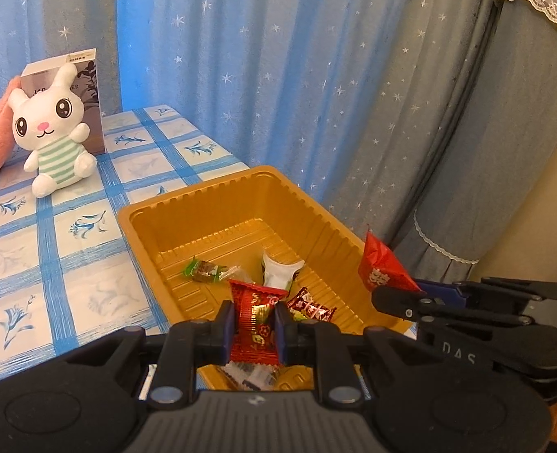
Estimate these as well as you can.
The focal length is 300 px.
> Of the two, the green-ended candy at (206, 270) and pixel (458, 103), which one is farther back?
pixel (458, 103)
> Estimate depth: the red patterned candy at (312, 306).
12.0 inches
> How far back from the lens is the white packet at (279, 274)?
12.7 inches
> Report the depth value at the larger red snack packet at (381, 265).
7.8 inches
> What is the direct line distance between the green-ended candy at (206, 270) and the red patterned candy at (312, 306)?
4.7 inches
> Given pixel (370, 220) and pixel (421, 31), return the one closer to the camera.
pixel (421, 31)
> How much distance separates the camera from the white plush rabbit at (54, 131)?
13.0 inches
